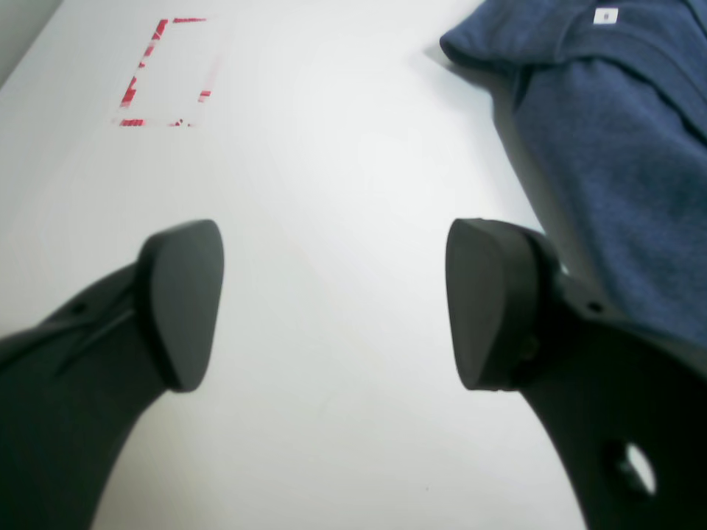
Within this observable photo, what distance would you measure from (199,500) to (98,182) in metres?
0.26

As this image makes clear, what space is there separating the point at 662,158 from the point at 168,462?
32.4 cm

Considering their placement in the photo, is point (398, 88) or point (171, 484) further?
point (398, 88)

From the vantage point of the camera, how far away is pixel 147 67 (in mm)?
390

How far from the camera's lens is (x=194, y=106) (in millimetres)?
355

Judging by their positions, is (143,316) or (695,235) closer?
(143,316)

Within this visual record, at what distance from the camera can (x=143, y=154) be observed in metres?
0.34

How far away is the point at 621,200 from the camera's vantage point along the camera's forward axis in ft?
0.75

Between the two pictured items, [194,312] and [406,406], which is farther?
[406,406]

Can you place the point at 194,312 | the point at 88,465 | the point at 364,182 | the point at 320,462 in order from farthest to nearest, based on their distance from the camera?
1. the point at 364,182
2. the point at 320,462
3. the point at 194,312
4. the point at 88,465

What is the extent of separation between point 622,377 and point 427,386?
0.16 metres

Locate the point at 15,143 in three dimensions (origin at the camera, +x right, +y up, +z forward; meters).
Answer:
(-0.314, 0.113, 0.362)

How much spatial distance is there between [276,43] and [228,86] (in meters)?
0.07

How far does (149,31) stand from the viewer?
0.42 m

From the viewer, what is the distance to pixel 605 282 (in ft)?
0.72

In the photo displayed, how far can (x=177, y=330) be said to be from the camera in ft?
0.28

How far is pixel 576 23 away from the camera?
0.850 ft

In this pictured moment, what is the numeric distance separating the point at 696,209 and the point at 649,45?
0.11 meters

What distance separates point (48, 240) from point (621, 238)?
0.39 m

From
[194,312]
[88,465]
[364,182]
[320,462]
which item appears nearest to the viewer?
[88,465]

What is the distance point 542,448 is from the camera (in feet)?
0.65

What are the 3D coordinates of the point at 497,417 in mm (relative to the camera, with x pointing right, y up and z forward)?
(74, -78, 206)

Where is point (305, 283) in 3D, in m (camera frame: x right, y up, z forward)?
(-0.032, -0.012, 0.259)
